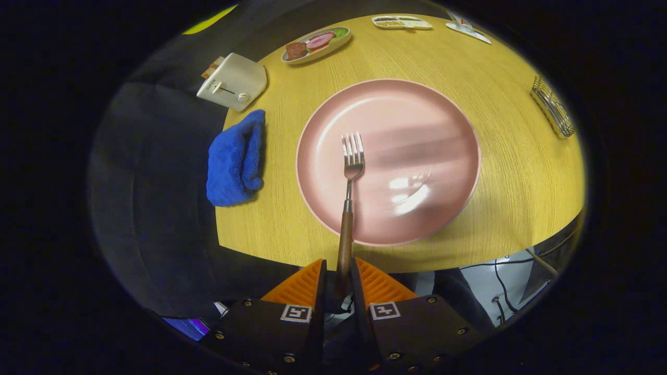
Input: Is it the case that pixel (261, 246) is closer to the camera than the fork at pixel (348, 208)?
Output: No
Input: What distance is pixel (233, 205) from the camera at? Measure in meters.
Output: 0.316 m
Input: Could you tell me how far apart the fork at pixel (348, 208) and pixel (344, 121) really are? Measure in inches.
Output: 4.6 in
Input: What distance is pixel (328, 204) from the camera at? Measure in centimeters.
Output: 18.5 cm
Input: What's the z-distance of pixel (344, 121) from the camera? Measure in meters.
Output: 0.186 m
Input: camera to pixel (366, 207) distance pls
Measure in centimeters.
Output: 16.9 cm
